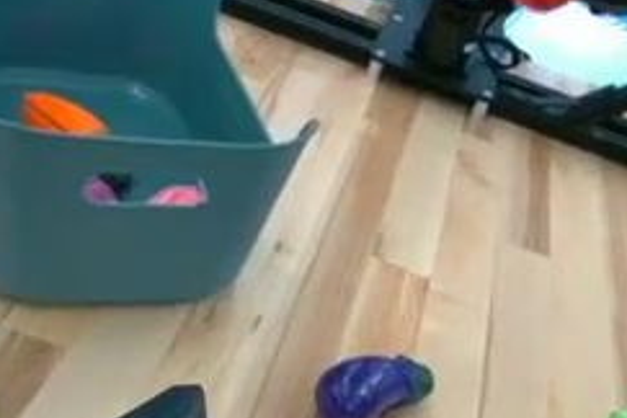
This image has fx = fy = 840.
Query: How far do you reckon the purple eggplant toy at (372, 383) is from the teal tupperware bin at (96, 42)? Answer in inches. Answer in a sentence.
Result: Measured point to point, the purple eggplant toy at (372, 383) and the teal tupperware bin at (96, 42) are 14 inches apart.
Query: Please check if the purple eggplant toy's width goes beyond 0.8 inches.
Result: Yes
